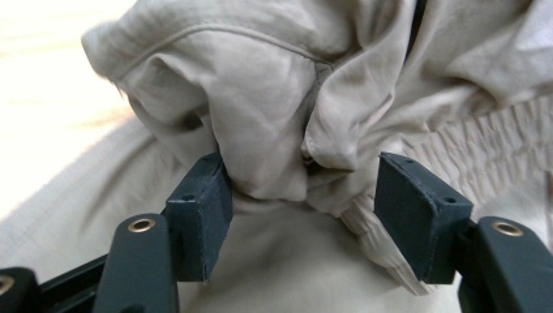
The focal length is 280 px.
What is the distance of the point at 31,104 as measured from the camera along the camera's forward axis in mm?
162

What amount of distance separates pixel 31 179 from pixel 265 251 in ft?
0.401

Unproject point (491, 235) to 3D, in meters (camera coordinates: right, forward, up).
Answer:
(0.046, 0.061, -0.017)

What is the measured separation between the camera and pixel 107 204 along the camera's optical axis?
0.127m

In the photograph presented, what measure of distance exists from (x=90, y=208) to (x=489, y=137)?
19.7 centimetres

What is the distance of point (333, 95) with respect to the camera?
8.4 cm

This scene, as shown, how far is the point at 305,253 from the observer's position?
0.136 metres

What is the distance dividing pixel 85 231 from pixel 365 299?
0.434ft

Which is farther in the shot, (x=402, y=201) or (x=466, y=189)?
(x=466, y=189)

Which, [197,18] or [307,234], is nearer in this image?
[197,18]

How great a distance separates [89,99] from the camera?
0.168 metres

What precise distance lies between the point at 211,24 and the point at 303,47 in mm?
27

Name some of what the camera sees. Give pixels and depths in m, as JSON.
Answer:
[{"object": "cloth", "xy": [261, 118], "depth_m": 0.081}, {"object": "ribbed waistband", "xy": [481, 137], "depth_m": 0.137}]

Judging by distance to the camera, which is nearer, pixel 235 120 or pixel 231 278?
pixel 235 120

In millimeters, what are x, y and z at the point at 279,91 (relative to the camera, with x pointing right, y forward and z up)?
(1, 80, 18)

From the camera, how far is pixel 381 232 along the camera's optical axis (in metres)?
0.109

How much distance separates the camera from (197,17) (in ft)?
0.245

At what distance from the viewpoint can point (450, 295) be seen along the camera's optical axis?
0.384 ft
